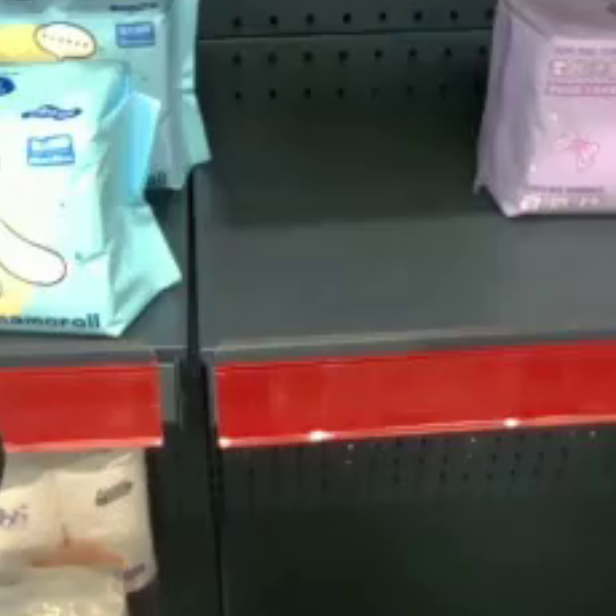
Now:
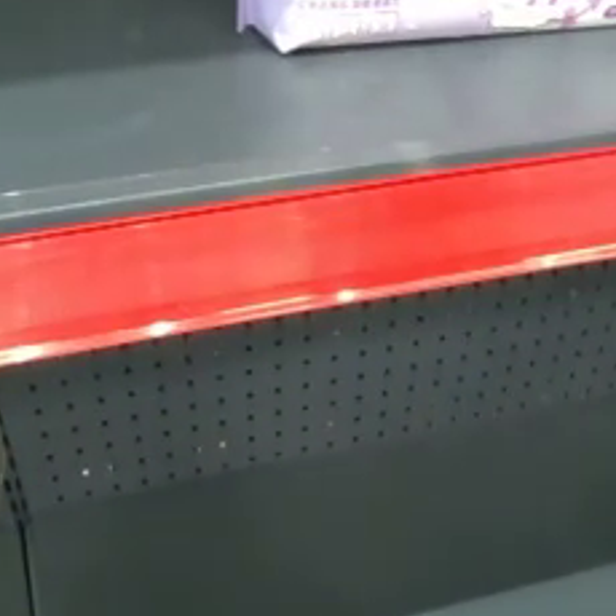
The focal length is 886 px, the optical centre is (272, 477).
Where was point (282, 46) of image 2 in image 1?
[508, 212]
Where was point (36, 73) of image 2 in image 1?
[324, 217]
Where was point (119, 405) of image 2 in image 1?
hidden
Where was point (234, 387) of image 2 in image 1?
hidden
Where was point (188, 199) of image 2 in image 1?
[436, 348]
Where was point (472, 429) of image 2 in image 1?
out of view
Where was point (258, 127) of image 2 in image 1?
[487, 289]
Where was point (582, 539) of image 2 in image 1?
out of view
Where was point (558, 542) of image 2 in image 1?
out of view
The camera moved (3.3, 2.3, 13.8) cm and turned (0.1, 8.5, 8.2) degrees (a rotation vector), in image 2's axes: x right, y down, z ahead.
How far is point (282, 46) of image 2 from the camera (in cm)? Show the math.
Match in image 1: (508, 212)
Lens distortion: small
Corrected for the turn = (508, 212) rotated by (-0.1, -8.5, -8.2) degrees = (333, 199)
Parallax in y = 199 - 46 = 153 px
Pixels from centre = 199 - 477 = -278 px
Depth = (focal length * move down - pixels from centre * move ahead) / parallax = (886 * 2.3 - (-278) * 13.8) / 153 = (2037.8 - (-3836.4)) / 153 = 5874.2 / 153 = 38.4 cm
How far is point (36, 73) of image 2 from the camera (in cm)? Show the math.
Match in image 1: (324, 217)
Lens distortion: small
Corrected for the turn = (324, 217) rotated by (-0.1, -8.5, -8.2) degrees = (155, 222)
Parallax in y = 222 - 73 = 149 px
Pixels from centre = 222 - 477 = -255 px
Depth = (focal length * move down - pixels from centre * move ahead) / parallax = (886 * 2.3 - (-255) * 13.8) / 149 = (2037.8 - (-3519)) / 149 = 5556.8 / 149 = 37.3 cm
